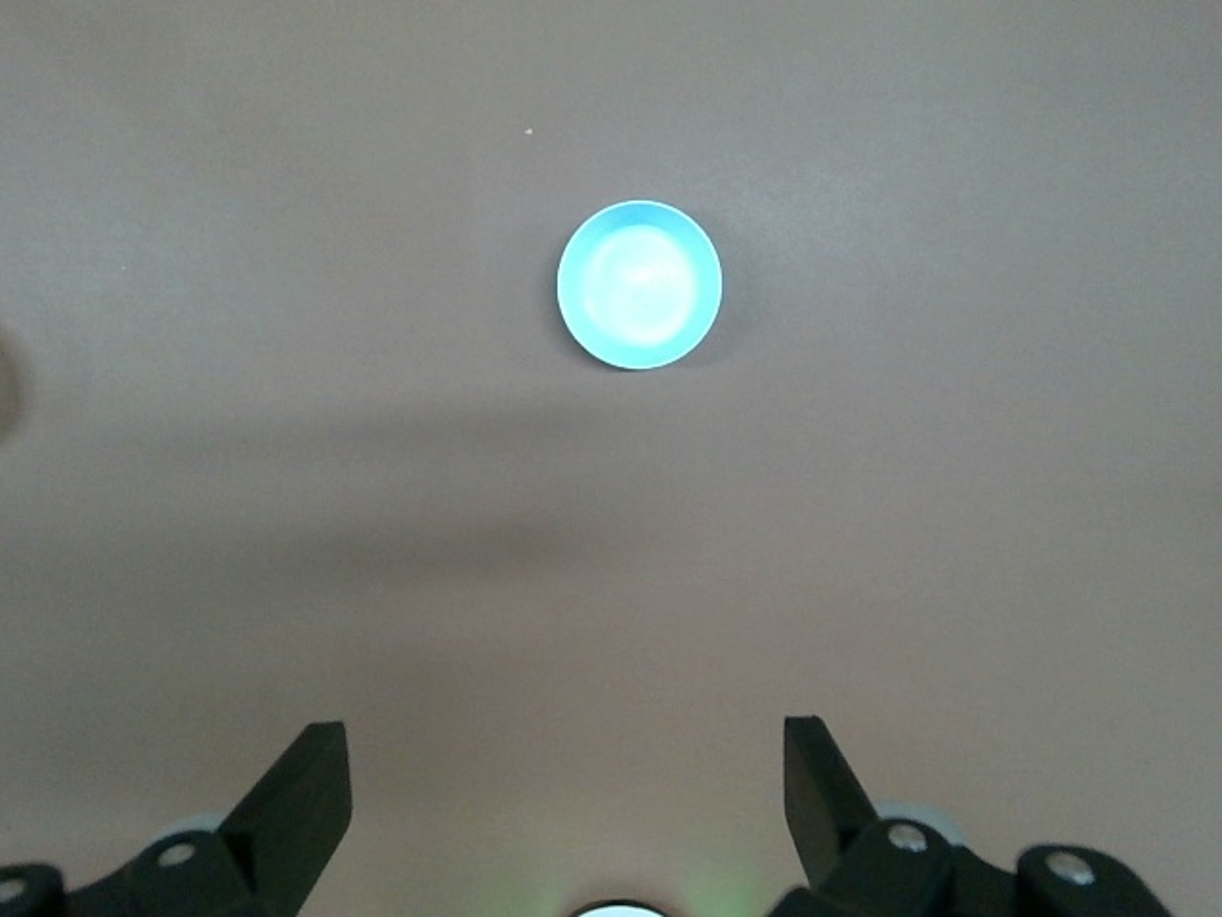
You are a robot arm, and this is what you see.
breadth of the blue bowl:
12.5 cm.
